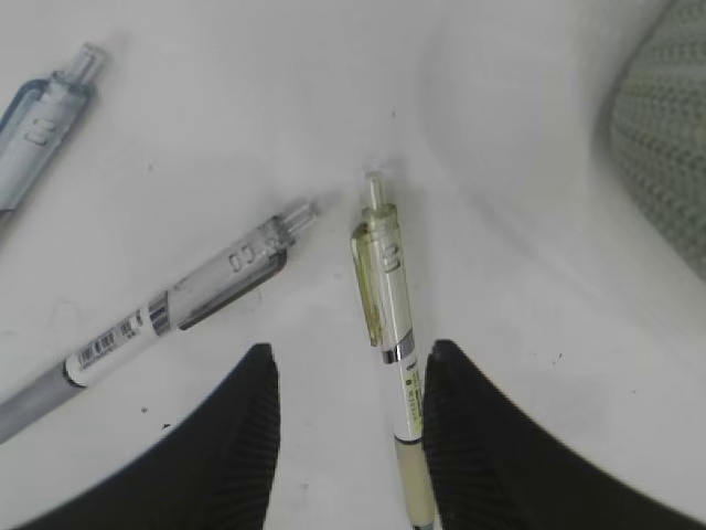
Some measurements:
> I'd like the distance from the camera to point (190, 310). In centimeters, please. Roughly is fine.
Maybe 17 cm.
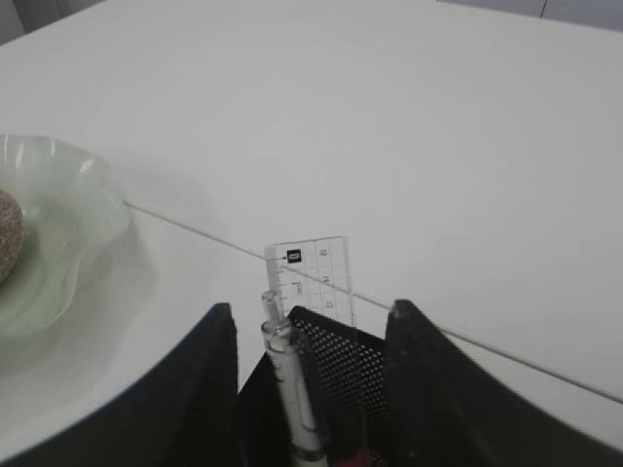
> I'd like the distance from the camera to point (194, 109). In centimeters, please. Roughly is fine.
Maybe 50 cm.
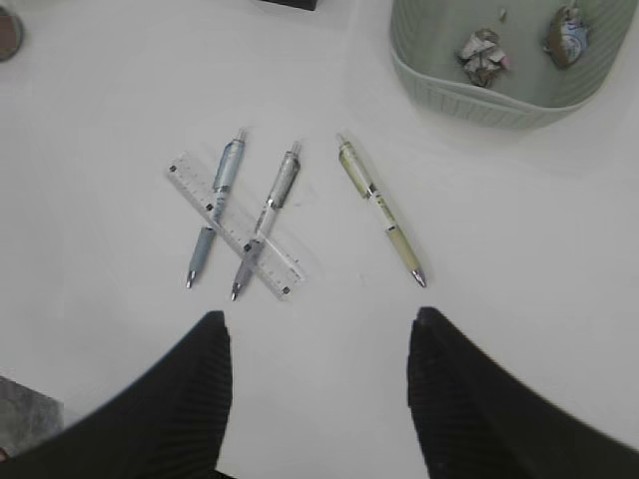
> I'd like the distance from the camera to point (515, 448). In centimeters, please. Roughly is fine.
Maybe 7 cm.
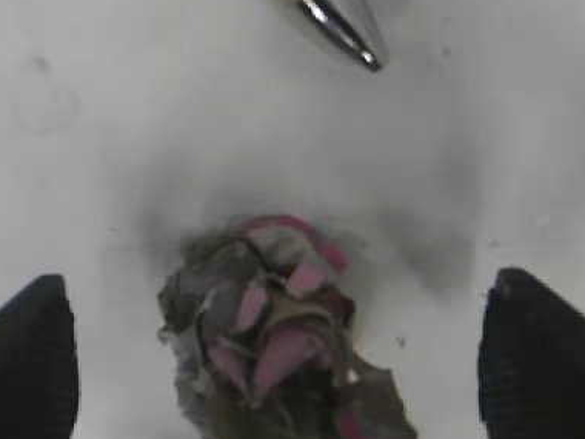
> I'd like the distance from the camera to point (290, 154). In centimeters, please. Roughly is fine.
Maybe 12 cm.
